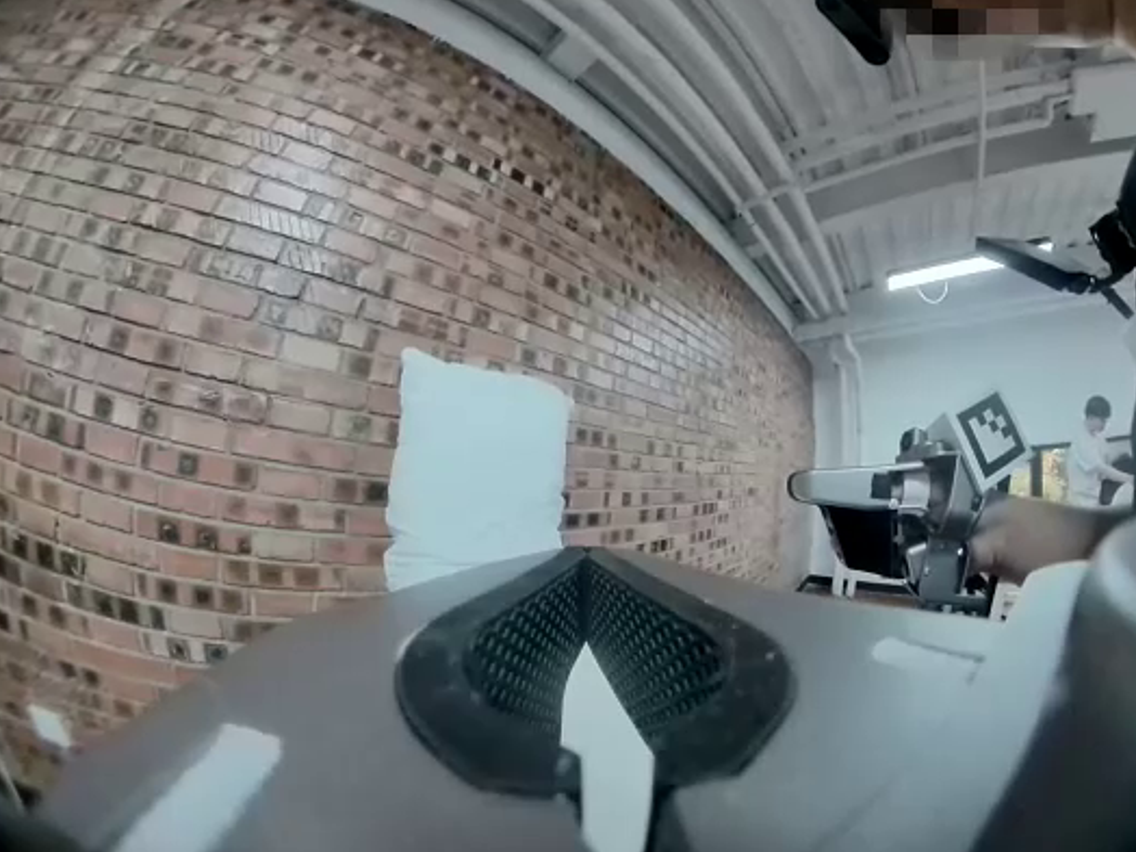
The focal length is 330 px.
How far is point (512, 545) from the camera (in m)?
0.486
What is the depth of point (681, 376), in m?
1.302
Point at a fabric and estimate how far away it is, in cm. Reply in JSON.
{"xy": [475, 493], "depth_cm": 48.9}
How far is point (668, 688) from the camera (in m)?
0.065
